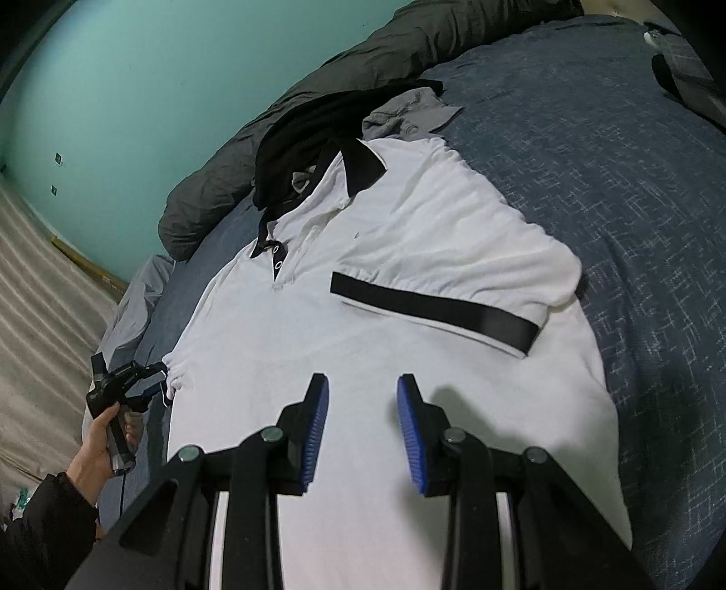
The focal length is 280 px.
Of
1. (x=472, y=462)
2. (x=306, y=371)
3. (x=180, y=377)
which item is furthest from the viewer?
(x=180, y=377)

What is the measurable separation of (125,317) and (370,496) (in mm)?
1514

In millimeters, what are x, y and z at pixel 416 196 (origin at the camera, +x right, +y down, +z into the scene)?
(46, -102, 229)

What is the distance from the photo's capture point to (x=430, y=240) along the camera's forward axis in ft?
0.63

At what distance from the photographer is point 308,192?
413 mm

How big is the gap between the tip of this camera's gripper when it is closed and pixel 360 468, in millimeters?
54

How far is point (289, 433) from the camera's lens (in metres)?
0.08

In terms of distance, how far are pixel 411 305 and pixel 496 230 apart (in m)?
0.07

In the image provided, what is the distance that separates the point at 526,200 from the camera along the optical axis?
173 millimetres

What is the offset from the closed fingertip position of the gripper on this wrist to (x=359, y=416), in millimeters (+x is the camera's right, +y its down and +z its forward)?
(-4, 27, 31)

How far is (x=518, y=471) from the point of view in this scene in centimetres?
6.4

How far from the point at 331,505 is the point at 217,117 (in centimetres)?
124.0

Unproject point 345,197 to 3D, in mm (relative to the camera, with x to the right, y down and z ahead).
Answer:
(-24, -140, 323)

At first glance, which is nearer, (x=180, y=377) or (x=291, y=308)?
(x=291, y=308)

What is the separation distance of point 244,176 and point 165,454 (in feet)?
2.59

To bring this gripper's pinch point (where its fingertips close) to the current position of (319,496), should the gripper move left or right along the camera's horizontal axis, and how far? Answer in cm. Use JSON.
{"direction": "left", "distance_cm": 2.9}

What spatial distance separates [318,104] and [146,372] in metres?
0.55

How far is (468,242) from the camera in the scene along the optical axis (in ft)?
0.55

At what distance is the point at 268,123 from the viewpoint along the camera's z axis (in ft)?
2.29

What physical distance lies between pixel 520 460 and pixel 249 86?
1.20 m

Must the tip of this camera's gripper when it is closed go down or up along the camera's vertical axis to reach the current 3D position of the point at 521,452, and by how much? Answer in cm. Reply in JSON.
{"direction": "down", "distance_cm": 2.5}

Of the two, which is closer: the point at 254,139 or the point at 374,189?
the point at 374,189

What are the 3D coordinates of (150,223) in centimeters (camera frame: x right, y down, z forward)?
(-115.5, -47.7, 112.1)

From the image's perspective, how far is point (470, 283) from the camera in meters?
0.15

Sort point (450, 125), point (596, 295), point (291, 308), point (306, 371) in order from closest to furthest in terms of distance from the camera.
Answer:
point (596, 295), point (306, 371), point (291, 308), point (450, 125)

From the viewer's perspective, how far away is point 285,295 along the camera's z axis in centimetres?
28.7
